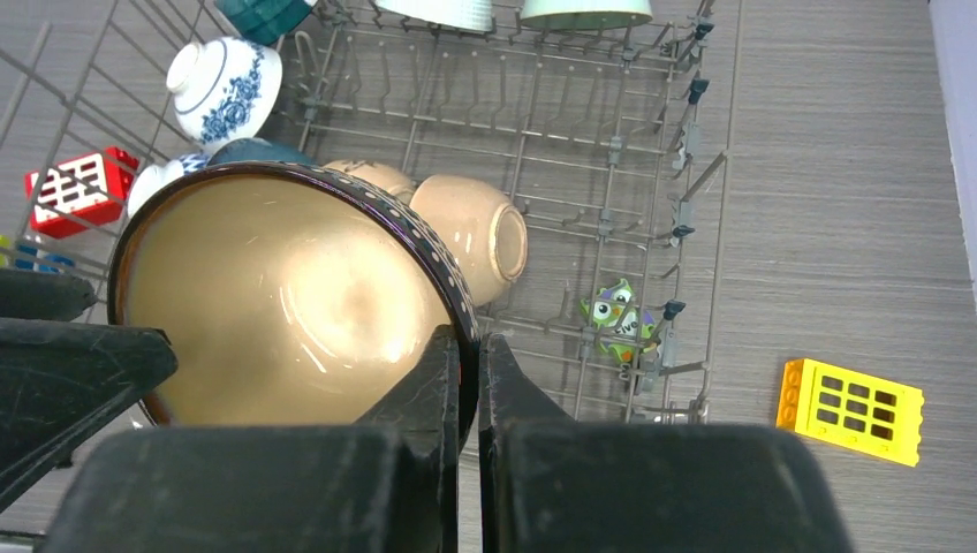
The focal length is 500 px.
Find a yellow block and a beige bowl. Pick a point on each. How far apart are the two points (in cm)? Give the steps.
Yellow block: at (846, 408), depth ≈ 41.1 cm
Beige bowl: at (476, 221), depth ≈ 36.9 cm
Difference across the image ≈ 34.2 cm
Depth difference = 41.1 - 36.9 = 4.2 cm
Distance = √(difference across the image² + depth difference²) = √(34.2² + 4.2²) = 34.5 cm
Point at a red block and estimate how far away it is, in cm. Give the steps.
Position in the image: (96, 169)
Edges: (73, 160), (94, 224)
Size in pixels = √((94 - 73)² + (224 - 160)²) = 67 px
Physical size ≈ 7.0 cm
Depth = focal length × physical size / size in pixels = 500 × 7.0 / 67 = 52.2 cm
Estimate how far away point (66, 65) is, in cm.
57.7
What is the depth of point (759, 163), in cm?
50.5
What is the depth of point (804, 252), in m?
0.48
